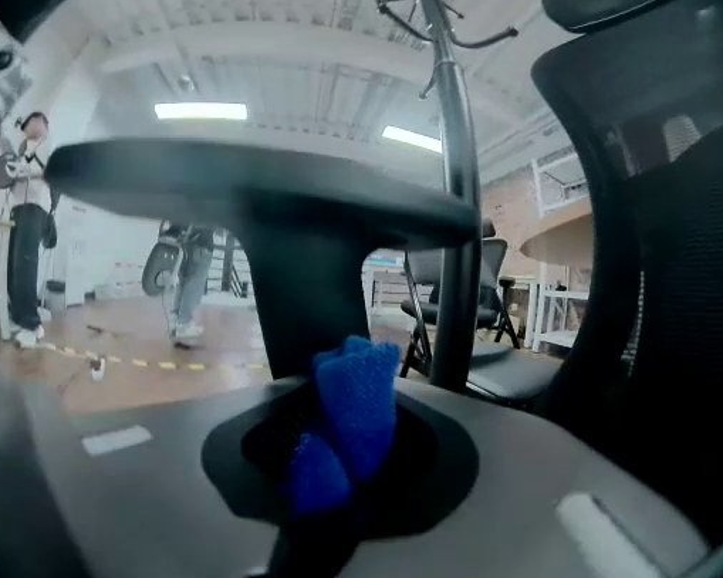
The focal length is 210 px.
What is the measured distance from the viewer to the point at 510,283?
3.178ft

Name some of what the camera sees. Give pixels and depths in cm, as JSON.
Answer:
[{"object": "coat stand", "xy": [449, 122], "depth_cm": 23.8}, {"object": "blue cloth", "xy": [350, 421], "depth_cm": 7.4}]

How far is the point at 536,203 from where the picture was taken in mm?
2336

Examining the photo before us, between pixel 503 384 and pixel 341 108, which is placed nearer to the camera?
pixel 503 384

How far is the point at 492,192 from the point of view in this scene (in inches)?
121.22

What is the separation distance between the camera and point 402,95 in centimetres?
210.3

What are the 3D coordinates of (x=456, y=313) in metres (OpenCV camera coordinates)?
(0.114, 0.030, 0.249)

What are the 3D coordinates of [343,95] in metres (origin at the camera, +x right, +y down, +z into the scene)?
(-0.202, -2.504, 2.152)

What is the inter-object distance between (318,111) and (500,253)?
9.841 ft

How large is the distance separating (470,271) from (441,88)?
28.2 centimetres

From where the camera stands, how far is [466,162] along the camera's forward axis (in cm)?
23.3

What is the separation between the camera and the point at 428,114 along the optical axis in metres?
2.400

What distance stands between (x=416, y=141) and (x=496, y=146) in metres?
1.261

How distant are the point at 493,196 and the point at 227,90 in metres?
4.266

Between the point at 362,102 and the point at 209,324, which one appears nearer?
the point at 209,324

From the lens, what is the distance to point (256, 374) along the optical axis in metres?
1.148

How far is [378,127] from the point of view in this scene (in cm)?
280.7
